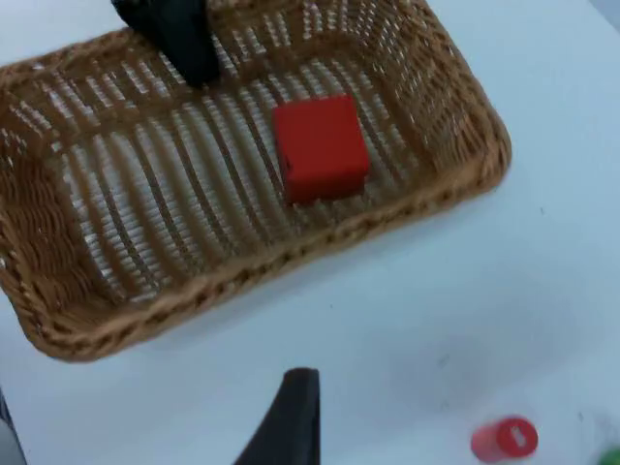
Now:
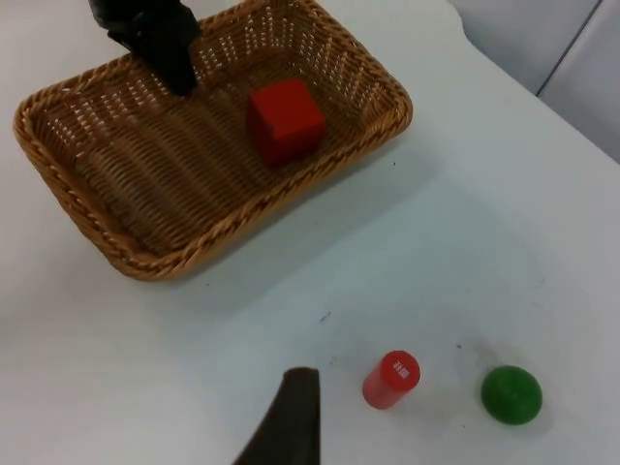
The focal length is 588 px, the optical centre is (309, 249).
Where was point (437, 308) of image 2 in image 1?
[563, 370]
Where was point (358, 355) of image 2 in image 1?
[471, 404]
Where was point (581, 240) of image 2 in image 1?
out of view
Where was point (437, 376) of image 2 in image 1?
[552, 442]
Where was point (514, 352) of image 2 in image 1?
out of view
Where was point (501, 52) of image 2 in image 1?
out of view
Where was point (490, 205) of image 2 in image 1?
out of view
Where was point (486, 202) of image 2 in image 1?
out of view
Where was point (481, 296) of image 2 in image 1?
[614, 366]
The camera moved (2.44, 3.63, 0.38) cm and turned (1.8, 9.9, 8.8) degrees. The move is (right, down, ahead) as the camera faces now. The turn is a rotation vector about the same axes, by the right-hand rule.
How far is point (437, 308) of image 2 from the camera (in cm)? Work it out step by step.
In image 1: (563, 370)
Lens distortion: small
Corrected for the turn = (563, 370) rotated by (-1.8, -9.9, -8.8) degrees = (467, 351)
Shift in y = 351 − 308 = 43 px
Pixels from centre = 351 − 249 = 102 px
Depth = (focal length × move down − pixels from centre × move ahead) ÷ shift = (588 × 3.63 − 102 × 0.38) ÷ 43 = (2134.44 − 38.76) ÷ 43 = 2095.68 ÷ 43 = 48.7 cm
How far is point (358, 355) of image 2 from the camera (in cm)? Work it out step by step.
In image 1: (471, 404)
Lens distortion: small
Corrected for the turn = (471, 404) rotated by (-1.8, -9.9, -8.8) degrees = (389, 400)
Shift in y = 400 − 355 = 45 px
Pixels from centre = 400 − 249 = 151 px
Depth = (focal length × move down − pixels from centre × move ahead) ÷ shift = (588 × 3.63 − 151 × 0.38) ÷ 45 = (2134.44 − 57.38) ÷ 45 = 2077.06 ÷ 45 = 46.2 cm
